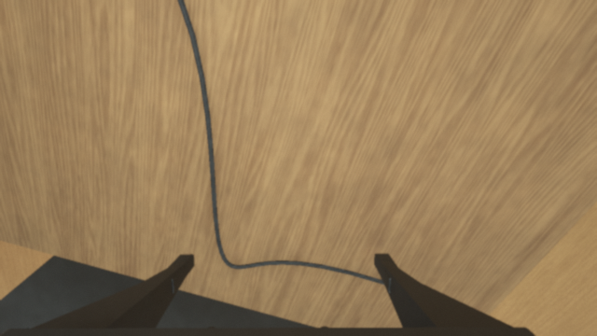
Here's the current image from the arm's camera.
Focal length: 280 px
measured depth of the surface at (x=356, y=128)	36.2 cm.
nearest to cam (the surface at (x=298, y=105)|the surface at (x=487, y=235))	The surface at (x=298, y=105).
the surface at (x=480, y=200) z distance from camera	39.4 cm.
which nearer the surface at (x=500, y=27) or the surface at (x=302, y=237)	The surface at (x=500, y=27).
the surface at (x=298, y=105) ↔ the surface at (x=500, y=27) distance	23.3 cm.
distance camera to the surface at (x=492, y=36)	30.6 cm.
